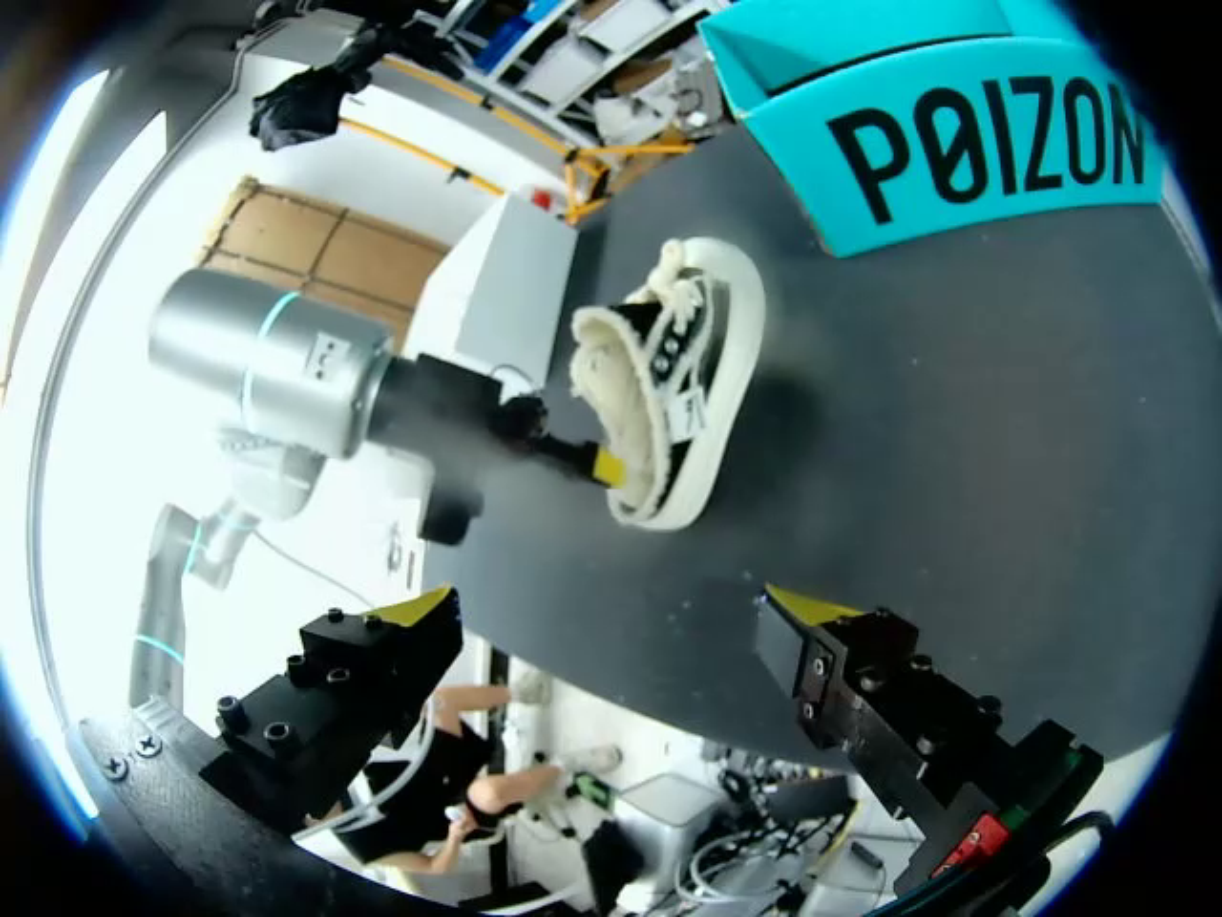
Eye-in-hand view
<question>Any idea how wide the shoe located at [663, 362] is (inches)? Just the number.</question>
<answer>5.4</answer>
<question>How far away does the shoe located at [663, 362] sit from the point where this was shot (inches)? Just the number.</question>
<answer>10.5</answer>
